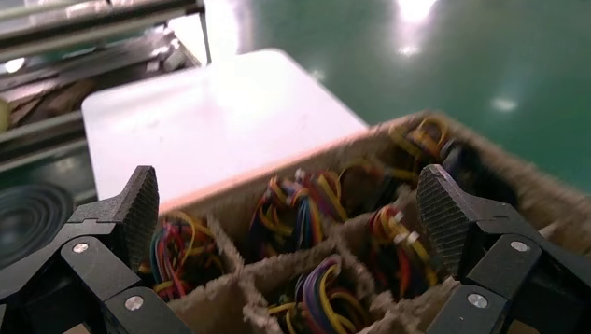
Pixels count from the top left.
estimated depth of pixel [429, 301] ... 32 centimeters
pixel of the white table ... [217, 118]
